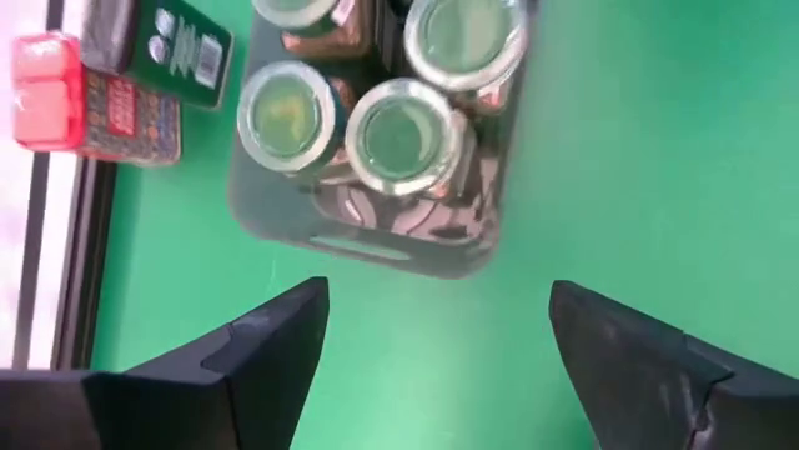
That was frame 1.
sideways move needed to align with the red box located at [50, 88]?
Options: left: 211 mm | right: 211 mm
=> left: 211 mm
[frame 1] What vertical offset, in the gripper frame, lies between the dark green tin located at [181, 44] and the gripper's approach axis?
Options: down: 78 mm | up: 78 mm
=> up: 78 mm
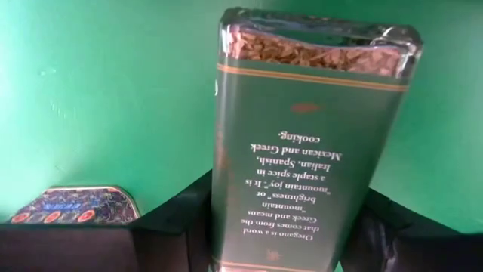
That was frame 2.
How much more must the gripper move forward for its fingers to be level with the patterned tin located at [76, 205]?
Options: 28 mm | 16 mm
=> 16 mm
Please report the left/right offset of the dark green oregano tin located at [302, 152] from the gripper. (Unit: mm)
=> right: 4 mm
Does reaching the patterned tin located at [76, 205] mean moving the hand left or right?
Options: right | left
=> left
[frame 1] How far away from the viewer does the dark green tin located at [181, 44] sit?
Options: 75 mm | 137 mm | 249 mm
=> 249 mm
